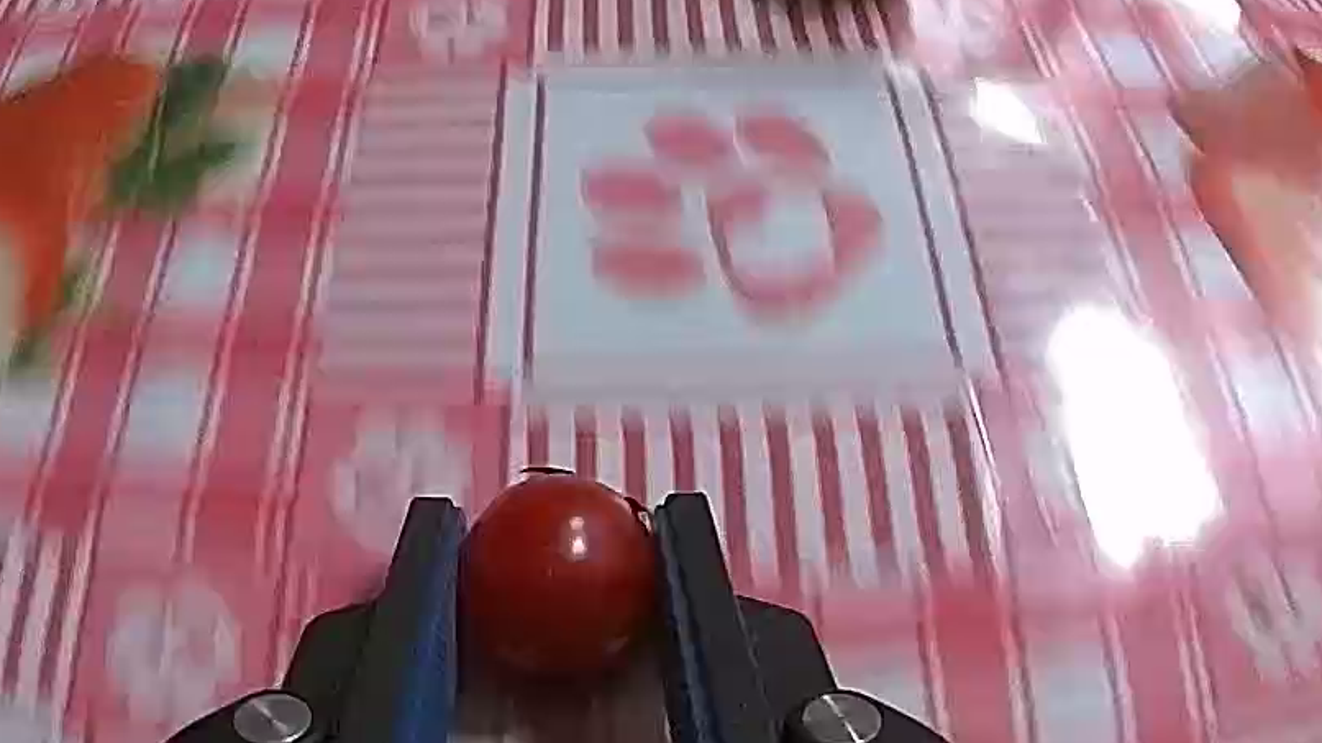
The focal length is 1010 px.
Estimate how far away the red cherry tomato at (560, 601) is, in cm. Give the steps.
Real span ~ 2.6 cm
Edges: (560, 471), (560, 684)
Span in pixels = 684 - 471 = 213 px
Depth = focal length * real span / span in pixels = 1010 * 2.6 / 213 = 12.3 cm
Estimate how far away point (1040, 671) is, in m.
0.12
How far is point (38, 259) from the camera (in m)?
0.16
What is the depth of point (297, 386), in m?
0.15
